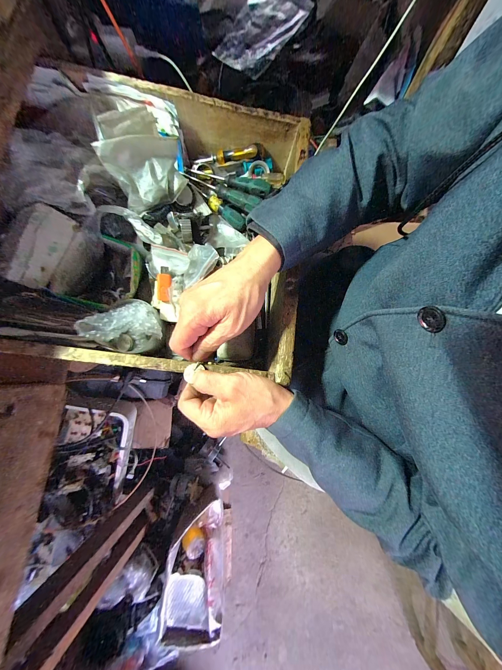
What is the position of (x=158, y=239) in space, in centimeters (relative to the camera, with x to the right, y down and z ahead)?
(-13.9, -14.2, 33.1)

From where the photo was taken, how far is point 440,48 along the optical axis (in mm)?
344

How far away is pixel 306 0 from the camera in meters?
0.514

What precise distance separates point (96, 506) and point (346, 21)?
4.531ft

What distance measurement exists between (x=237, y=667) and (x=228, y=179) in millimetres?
1453

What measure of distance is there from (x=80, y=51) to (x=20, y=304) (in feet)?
1.313

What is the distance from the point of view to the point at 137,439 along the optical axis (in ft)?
2.334

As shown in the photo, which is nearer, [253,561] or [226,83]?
[226,83]

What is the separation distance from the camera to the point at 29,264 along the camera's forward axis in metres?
0.289

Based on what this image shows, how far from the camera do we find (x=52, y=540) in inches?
23.28

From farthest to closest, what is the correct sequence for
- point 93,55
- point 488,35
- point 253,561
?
point 253,561, point 93,55, point 488,35

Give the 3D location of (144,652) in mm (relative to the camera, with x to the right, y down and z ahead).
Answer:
(-354, 1057, 739)

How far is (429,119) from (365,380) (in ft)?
0.881

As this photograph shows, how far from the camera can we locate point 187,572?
694mm

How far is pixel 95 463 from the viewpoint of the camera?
0.617 m

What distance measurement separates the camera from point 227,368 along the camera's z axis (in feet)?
0.889

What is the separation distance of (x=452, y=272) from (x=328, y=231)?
0.424 ft

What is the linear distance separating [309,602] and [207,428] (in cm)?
107.6

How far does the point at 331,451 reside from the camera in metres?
0.232

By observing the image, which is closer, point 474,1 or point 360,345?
point 360,345

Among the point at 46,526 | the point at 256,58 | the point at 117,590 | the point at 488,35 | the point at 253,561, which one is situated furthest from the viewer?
the point at 253,561

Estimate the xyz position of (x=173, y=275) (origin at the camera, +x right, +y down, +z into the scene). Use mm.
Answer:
(-117, -89, 336)

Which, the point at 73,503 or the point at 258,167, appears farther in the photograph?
the point at 73,503
